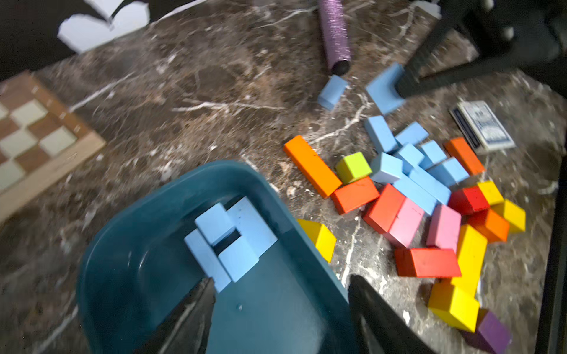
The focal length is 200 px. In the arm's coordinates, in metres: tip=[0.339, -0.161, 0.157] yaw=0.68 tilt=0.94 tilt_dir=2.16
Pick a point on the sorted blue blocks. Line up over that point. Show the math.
Sorted blue blocks: pixel (239, 258)
Going straight down, the gripper lands at: (262, 280)
Offset right in the picture ≈ -0.025 m
Offset up in the picture ≈ 0.018 m
Picture right, in the arm's axes = (cos(yaw), sin(yaw)) = (cos(0.68), sin(0.68)) = (0.778, 0.629)
Picture up, in the arm's axes = (-sin(yaw), cos(yaw)) = (-0.629, 0.778)
Move = offset right · picture right + offset up · picture up = -0.025 · (0.778, 0.629) + 0.018 · (-0.629, 0.778) = (-0.031, -0.002) m
Target = tip + move = (0.339, -0.161) + (-0.031, -0.002) = (0.308, -0.163) m
Distance to move = √((-0.031)² + (-0.002)²) = 0.031 m
Lined up before the move (within 0.02 m)? 0.031 ≥ 0.02, so no
